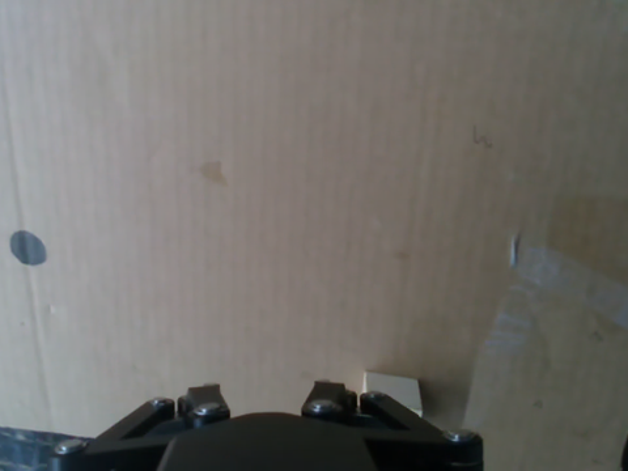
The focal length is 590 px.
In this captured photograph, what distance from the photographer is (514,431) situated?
1.159ft

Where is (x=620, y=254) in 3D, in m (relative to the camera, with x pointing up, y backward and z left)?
(-0.010, -0.313, -0.155)

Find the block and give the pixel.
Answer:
(390, 390)

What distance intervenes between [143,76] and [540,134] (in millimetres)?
200

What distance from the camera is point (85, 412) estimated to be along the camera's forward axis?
0.376m

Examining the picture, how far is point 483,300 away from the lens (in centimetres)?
32.6

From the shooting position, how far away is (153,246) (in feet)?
1.085

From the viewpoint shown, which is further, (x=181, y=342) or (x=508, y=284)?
(x=181, y=342)

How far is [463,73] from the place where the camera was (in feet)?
0.947

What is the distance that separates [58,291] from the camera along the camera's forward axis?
34.6 cm

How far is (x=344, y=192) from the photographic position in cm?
31.2

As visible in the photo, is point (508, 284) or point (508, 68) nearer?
point (508, 68)

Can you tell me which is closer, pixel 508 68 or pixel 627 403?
pixel 508 68

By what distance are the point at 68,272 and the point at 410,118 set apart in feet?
0.698

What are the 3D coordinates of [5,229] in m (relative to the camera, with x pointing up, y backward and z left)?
(0.003, -0.334, 0.179)

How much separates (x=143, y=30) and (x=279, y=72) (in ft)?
0.235

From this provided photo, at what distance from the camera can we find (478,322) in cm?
33.1

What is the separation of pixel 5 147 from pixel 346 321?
0.697 feet
